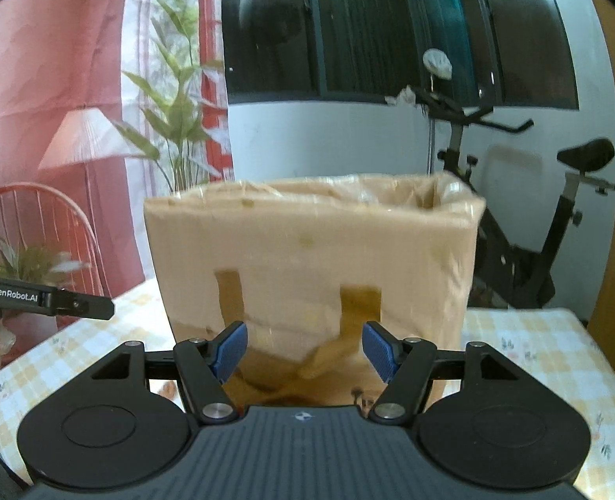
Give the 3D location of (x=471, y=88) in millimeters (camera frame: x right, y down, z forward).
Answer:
(970, -953, 1332)

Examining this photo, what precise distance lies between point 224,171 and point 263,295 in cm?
73.5

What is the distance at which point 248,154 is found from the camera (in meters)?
1.164

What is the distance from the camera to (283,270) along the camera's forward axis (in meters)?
0.206

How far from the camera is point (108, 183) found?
0.537 m

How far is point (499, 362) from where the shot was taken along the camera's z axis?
0.070 m

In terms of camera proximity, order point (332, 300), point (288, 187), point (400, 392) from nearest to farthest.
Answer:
point (400, 392) → point (332, 300) → point (288, 187)

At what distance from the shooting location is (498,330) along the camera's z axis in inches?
14.29

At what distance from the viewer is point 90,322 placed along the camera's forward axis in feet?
1.454

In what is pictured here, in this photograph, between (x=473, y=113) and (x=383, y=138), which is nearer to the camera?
(x=473, y=113)

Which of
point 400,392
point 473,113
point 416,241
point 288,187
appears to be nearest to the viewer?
point 400,392

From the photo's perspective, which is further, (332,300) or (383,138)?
(383,138)

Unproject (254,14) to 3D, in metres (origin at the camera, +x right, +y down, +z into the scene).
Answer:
(-0.266, -1.210, 1.127)

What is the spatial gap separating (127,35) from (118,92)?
167 millimetres

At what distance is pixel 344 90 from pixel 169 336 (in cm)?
145.2

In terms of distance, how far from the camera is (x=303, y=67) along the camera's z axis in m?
1.323

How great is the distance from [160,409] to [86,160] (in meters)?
0.652

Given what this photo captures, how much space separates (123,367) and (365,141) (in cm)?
147.1

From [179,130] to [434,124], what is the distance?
1.400 metres

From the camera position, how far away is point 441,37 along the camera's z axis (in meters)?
1.382

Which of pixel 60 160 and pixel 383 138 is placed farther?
pixel 383 138

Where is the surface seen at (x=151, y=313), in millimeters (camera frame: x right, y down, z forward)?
(-290, 118, 482)

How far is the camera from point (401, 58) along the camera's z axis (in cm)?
147.1
